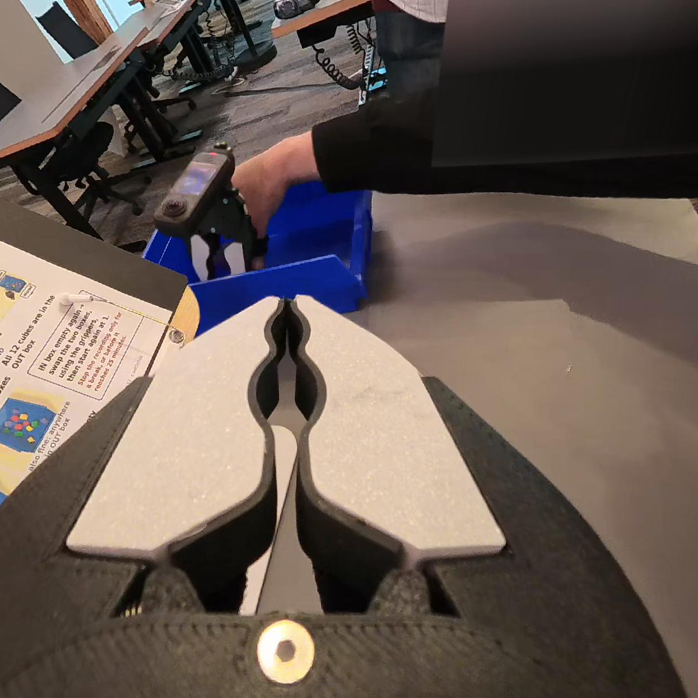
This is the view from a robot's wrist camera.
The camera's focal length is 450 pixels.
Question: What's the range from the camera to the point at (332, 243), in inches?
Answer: Around 25.1 in.

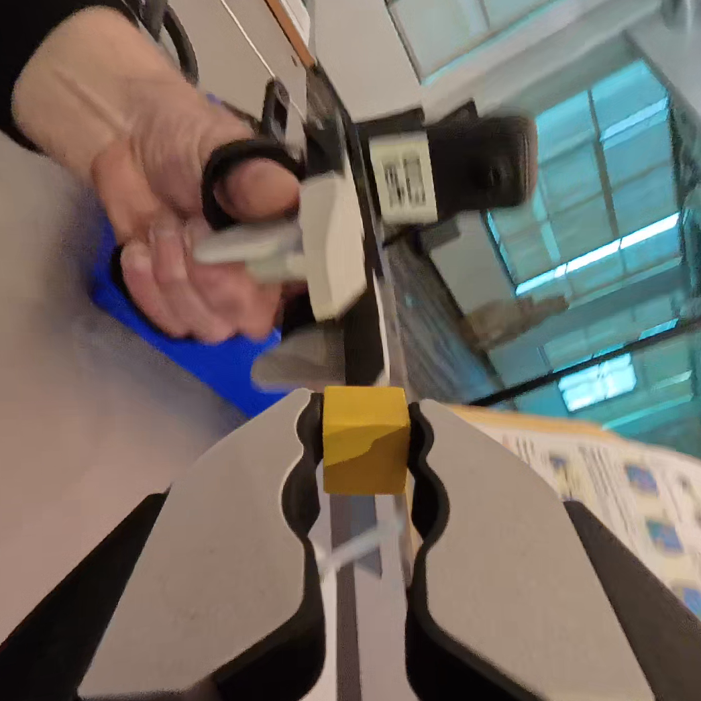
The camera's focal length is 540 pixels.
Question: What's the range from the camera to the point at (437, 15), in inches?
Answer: Around 202.5 in.

